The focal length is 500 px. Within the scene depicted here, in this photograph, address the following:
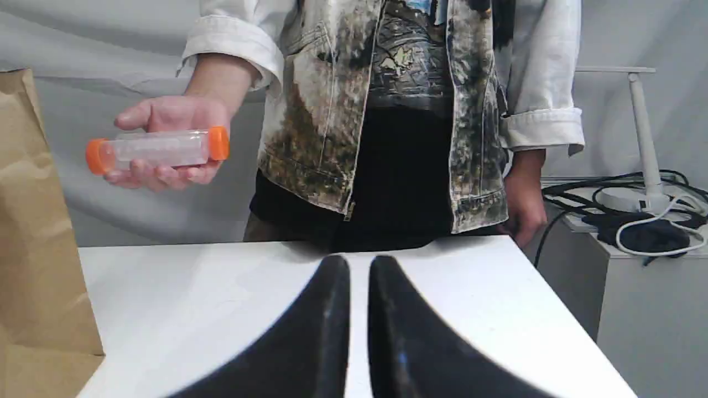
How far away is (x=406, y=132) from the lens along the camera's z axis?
2.124 ft

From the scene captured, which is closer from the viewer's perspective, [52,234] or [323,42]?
[52,234]

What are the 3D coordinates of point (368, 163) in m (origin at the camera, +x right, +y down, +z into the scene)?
(0.013, -0.008, 0.659)

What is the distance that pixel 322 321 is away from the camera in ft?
0.274

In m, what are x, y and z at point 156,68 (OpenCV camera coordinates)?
(-0.419, -0.210, 1.049)

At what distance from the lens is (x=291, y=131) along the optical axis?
2.198ft

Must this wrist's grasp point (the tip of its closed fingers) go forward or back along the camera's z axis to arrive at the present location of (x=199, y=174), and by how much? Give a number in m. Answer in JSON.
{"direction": "forward", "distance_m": 0.359}

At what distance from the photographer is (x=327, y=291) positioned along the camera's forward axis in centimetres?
9.5

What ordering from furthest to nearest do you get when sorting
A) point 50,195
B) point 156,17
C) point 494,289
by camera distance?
1. point 156,17
2. point 494,289
3. point 50,195

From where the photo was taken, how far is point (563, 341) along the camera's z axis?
1.602 feet

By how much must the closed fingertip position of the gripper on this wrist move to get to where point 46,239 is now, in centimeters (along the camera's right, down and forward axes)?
(-23.6, 2.3, 26.3)

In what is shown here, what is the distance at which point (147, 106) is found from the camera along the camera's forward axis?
505 millimetres

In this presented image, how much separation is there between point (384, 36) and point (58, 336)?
0.465m

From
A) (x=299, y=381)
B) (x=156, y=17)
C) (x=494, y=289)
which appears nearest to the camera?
(x=299, y=381)

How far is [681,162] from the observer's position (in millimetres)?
1273

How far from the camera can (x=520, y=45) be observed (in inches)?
28.55

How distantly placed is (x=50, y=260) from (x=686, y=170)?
1390 mm

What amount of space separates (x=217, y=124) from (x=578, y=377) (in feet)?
1.371

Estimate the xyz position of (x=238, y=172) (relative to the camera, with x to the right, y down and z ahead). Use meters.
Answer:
(-0.268, 0.006, 1.120)

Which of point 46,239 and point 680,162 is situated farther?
point 680,162

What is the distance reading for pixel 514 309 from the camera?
541 millimetres

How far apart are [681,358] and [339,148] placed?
2.867 feet

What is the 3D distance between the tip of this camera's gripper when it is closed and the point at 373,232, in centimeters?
56.1

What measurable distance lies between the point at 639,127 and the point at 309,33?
0.853 meters

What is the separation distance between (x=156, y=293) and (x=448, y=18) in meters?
0.475

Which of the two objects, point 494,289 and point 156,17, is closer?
point 494,289

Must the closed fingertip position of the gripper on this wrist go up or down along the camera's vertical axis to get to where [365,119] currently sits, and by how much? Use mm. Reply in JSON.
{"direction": "up", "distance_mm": 95}
